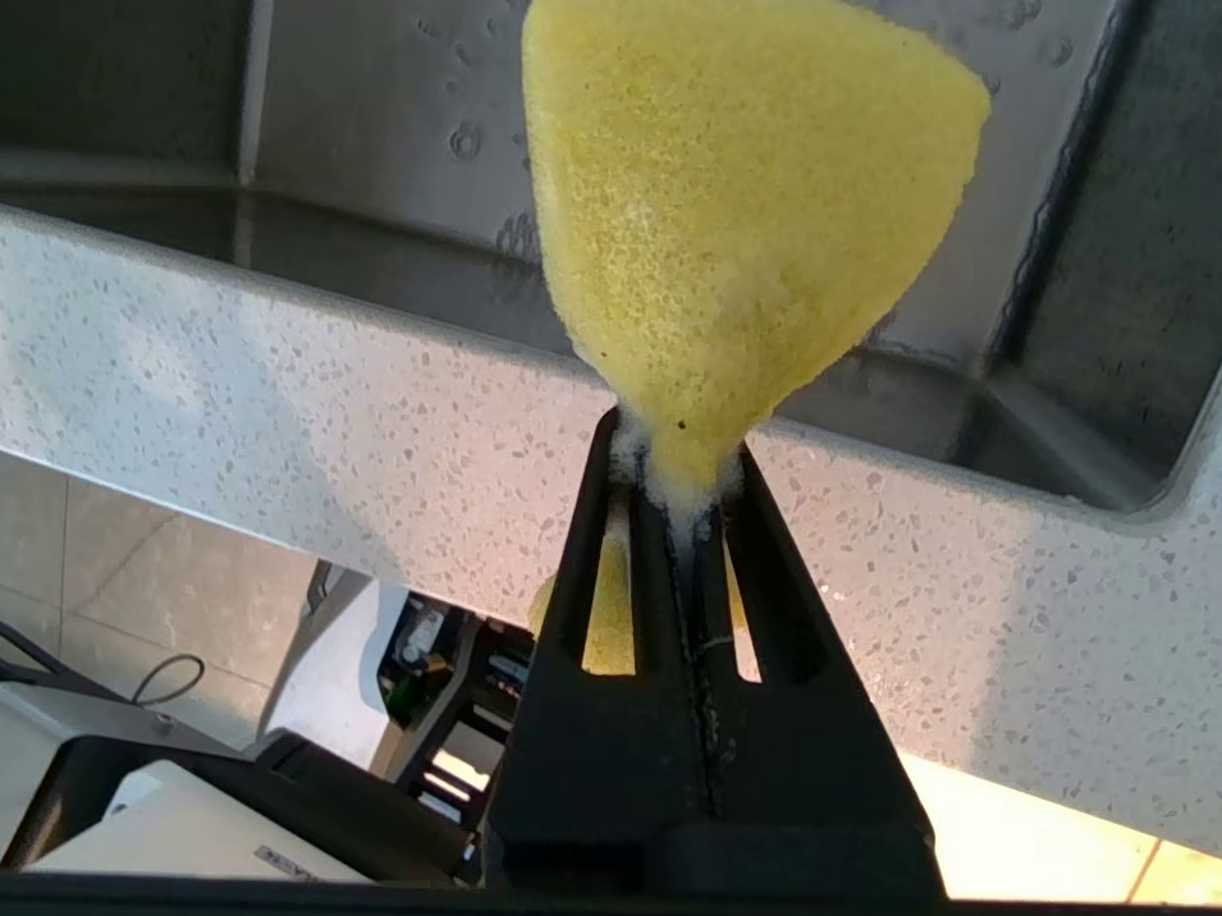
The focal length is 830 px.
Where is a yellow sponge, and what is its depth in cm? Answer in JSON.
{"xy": [753, 126], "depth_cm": 9.4}
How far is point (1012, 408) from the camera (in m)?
0.388
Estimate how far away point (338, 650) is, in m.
1.126
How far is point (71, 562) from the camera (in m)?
1.544
